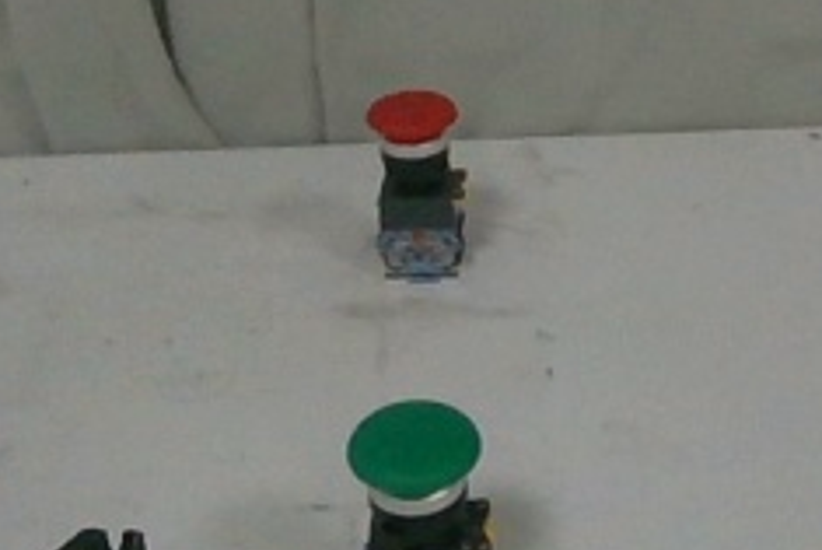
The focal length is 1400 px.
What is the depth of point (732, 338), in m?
0.57
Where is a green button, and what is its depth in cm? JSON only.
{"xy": [411, 450], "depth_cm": 40.4}
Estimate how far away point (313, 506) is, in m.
0.49
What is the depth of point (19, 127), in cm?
71.2
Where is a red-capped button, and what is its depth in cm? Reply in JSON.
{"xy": [411, 117], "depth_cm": 58.4}
